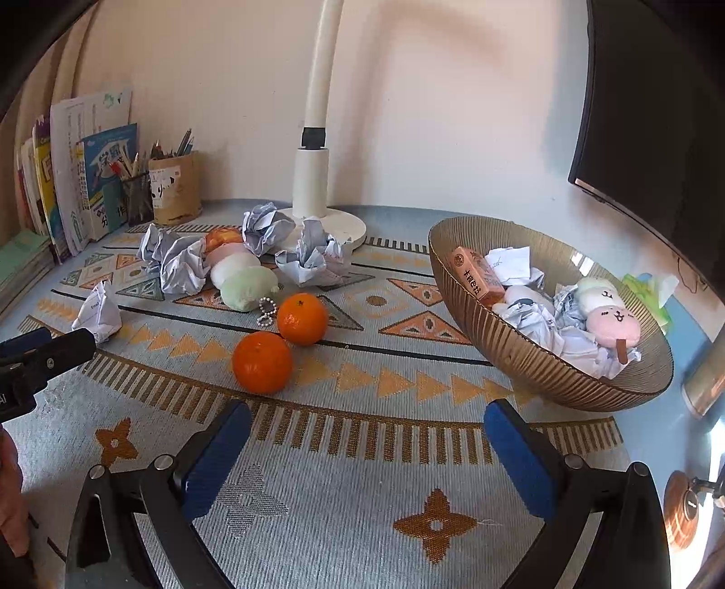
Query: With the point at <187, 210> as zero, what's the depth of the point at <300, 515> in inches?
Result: -10
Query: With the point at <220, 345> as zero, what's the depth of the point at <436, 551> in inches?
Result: -4
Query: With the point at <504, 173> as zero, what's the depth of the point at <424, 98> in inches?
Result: -2
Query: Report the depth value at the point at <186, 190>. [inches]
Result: 14
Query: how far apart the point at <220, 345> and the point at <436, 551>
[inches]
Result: 8
